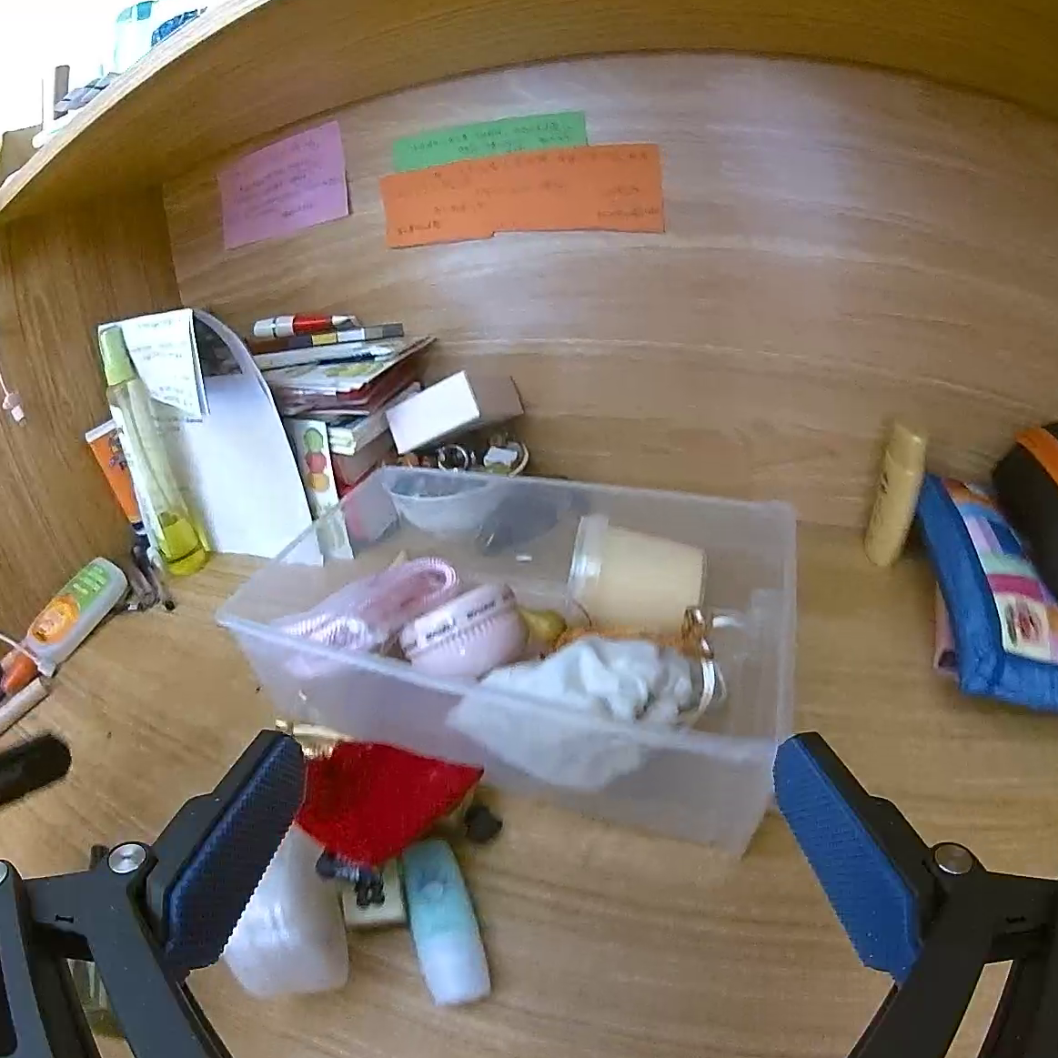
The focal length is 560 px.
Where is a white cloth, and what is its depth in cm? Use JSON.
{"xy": [599, 677], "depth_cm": 21.2}
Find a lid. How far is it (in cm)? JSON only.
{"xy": [118, 365], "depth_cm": 31.2}
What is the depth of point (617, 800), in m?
0.210
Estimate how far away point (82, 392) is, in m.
0.356
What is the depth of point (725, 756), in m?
0.164
